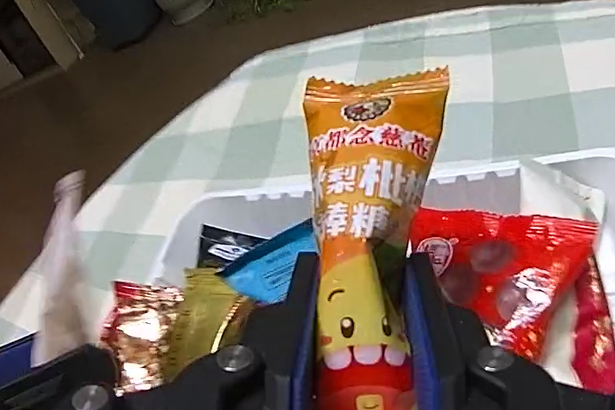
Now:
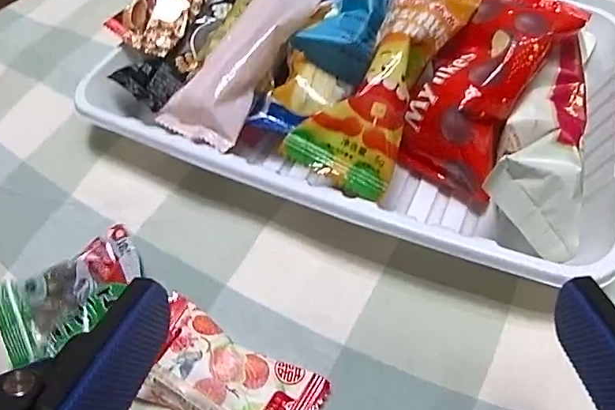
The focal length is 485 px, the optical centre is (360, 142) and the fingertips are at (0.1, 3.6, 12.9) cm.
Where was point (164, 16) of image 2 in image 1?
[142, 334]
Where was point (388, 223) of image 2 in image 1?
out of view
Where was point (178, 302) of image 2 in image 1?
out of view
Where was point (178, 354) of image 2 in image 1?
out of view
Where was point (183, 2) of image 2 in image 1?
[152, 319]
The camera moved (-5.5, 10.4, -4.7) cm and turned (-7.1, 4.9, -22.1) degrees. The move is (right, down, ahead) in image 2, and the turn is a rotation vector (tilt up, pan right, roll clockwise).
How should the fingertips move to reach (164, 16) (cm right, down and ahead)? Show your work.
Match in image 1: (142, 334)
Lens distortion: too large to triangulate
Depth ≈ 27.3 cm
Right of the camera ≈ -12.0 cm
Down from the camera ≈ -7.8 cm
Offset = (right, down, depth) - fingertips = (-12.0, -7.8, 27.3) - (0.1, 3.6, 12.9) = (-12.1, -11.4, 14.4) cm
Between the fingers? no
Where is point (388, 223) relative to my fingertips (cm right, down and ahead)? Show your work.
Match in image 1: out of view, so can't triangulate
Depth ≈ 17.6 cm
Right of the camera = (x - centre x) * depth / focal length = (388 - 360) * 17.6 / 485 = 1.0 cm
Down from the camera = (y - centre y) * depth / focal length = (223 - 142) * 17.6 / 485 = 2.9 cm
Offset = (right, down, depth) - fingertips = (1.0, 2.9, 17.6) - (0.1, 3.6, 12.9) = (0.9, -0.7, 4.7) cm
Between the fingers? no
